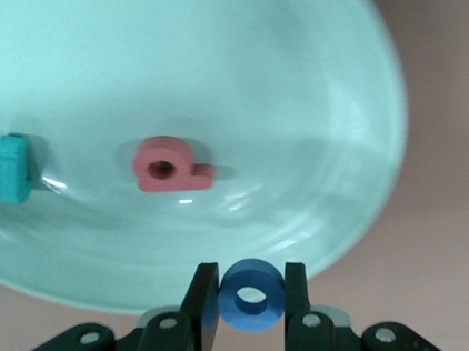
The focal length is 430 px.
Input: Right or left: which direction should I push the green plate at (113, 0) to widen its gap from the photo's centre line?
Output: left
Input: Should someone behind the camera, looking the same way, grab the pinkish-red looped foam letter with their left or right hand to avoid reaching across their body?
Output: left
